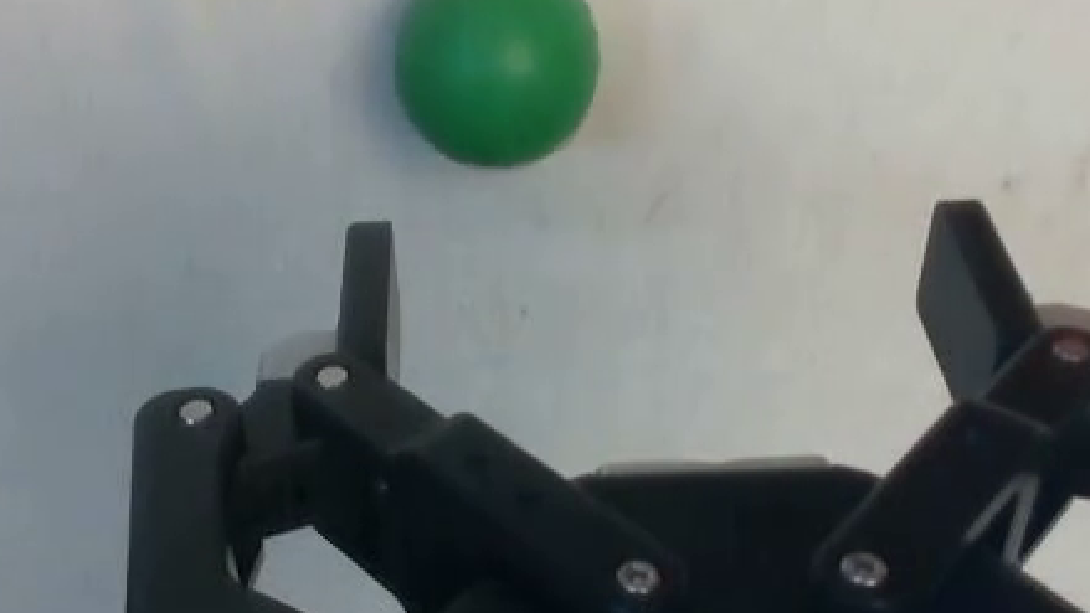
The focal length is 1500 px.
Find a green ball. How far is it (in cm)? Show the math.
Position in the image: (497, 53)
Edges: (396, 57), (599, 57)
Apparent size = 599 − 396 = 203 px
Physical size ≈ 4.2 cm
Distance = focal length × physical size ÷ apparent size = 1500 × 4.2 ÷ 203 = 31.0 cm
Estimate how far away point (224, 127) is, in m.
0.35
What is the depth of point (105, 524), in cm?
42.4
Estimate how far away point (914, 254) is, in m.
0.37
